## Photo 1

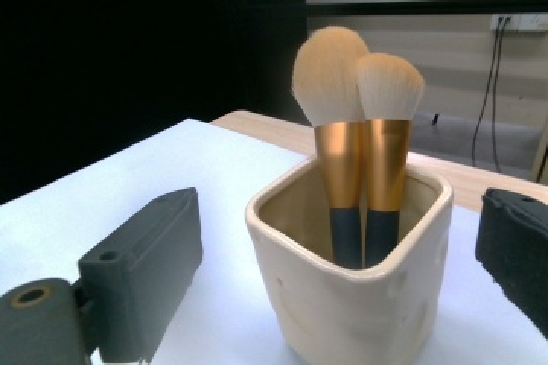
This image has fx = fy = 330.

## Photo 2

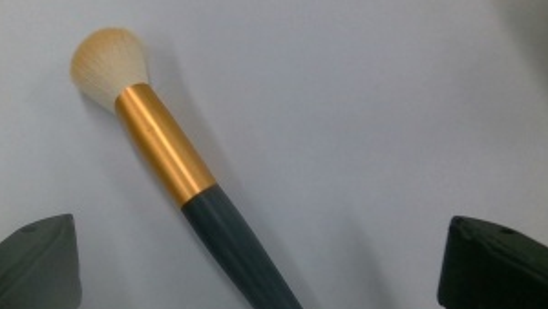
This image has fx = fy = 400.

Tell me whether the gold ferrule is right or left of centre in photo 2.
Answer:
left
